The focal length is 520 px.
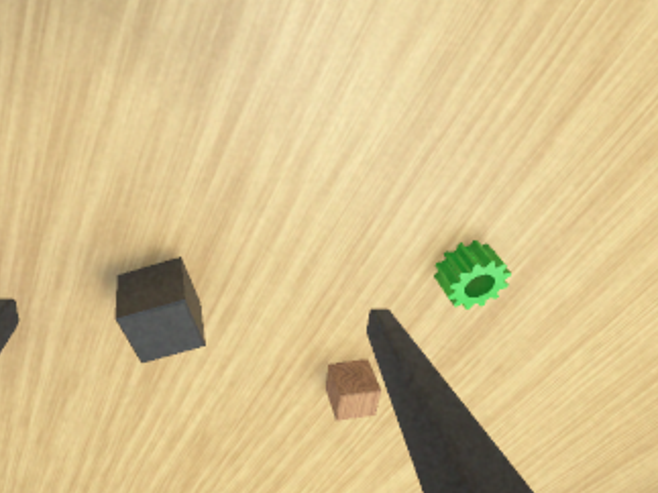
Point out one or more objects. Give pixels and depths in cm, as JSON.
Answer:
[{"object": "gear", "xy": [467, 267], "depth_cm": 28.5}, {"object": "cube", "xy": [159, 310], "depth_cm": 22.0}]

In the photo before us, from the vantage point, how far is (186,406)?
318mm

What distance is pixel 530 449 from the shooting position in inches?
18.39

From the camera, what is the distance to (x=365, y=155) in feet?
0.796

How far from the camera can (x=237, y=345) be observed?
296mm

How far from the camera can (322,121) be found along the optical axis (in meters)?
0.226

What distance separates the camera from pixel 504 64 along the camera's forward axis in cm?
23.6

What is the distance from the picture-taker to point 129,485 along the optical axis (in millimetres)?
357
